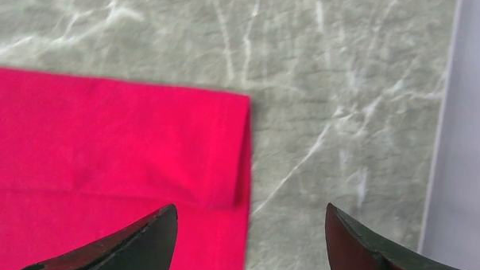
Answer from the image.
<question>What is the separation between the fingertips and the red cloth at (x=98, y=152)? A rough figure will do.</question>
<answer>5 in.</answer>
